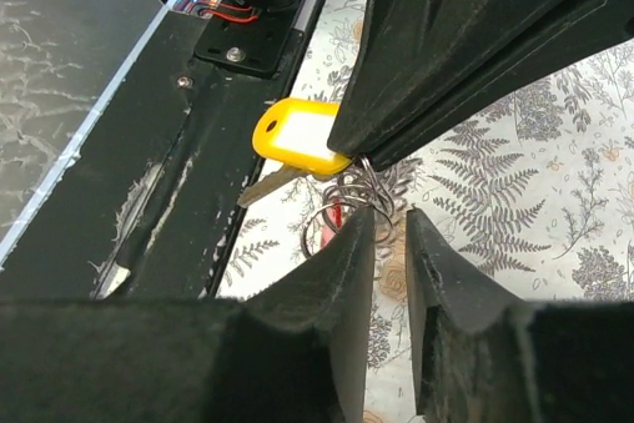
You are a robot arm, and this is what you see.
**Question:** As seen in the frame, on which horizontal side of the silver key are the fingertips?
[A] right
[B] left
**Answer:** [A] right

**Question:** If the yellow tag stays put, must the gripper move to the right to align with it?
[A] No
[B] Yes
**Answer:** [A] No

